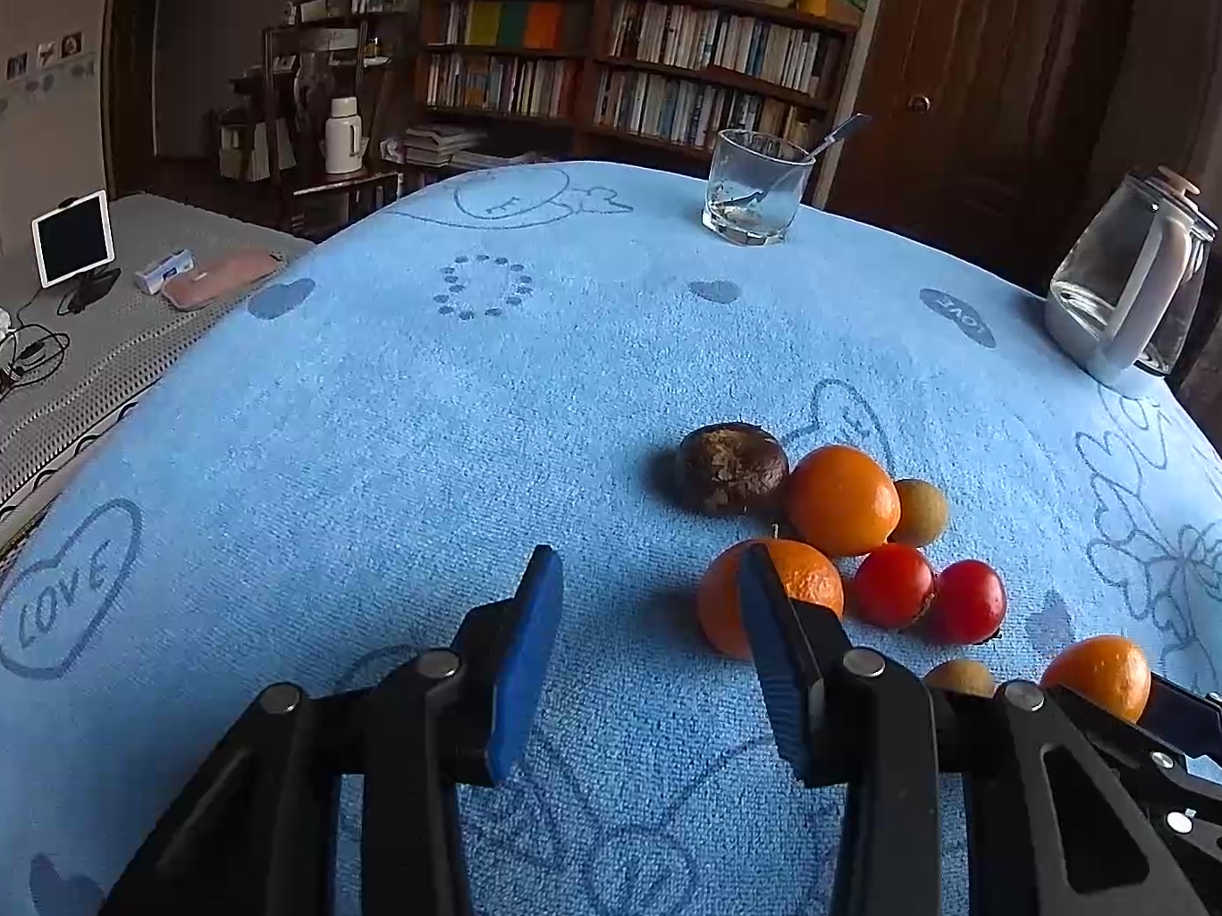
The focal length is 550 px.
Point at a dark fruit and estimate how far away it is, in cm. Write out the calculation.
Location: (733, 467)
Edges: (678, 473), (787, 464)
Apparent size = √((787 − 678)² + (473 − 464)²) = 109 px
Actual size ≈ 3.7 cm
Distance from the camera = focal length × actual size / apparent size = 550 × 3.7 / 109 = 18.7 cm
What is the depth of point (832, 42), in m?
1.301
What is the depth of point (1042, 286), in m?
1.400
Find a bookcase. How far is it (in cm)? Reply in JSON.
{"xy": [574, 68], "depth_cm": 162.3}
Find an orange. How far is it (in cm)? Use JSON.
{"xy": [842, 504], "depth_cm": 16.9}
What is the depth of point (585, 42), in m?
1.548
